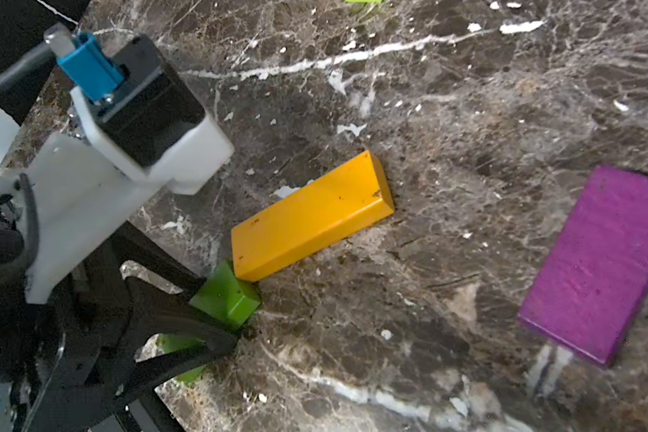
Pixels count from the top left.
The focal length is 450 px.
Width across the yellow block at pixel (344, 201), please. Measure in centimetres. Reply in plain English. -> To fit around the yellow block at pixel (344, 201), the fingers should spread 3.1 cm.
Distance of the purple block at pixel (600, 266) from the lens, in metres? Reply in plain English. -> Relative to the camera, the purple block at pixel (600, 266) sits at a depth of 0.149 m.
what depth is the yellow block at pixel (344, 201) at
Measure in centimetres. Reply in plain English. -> The yellow block at pixel (344, 201) appears at a camera distance of 21.8 cm.
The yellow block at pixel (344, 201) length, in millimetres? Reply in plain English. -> Measured along its longest side, the yellow block at pixel (344, 201) is about 91 mm.
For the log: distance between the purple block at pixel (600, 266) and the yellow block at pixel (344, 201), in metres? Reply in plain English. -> The distance of the purple block at pixel (600, 266) from the yellow block at pixel (344, 201) is about 0.106 m.
